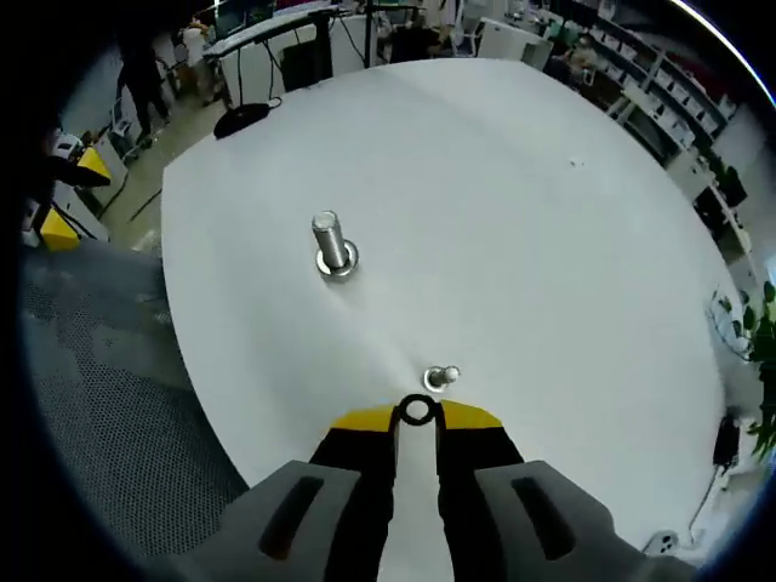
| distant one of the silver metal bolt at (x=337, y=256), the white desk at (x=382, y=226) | the white desk |
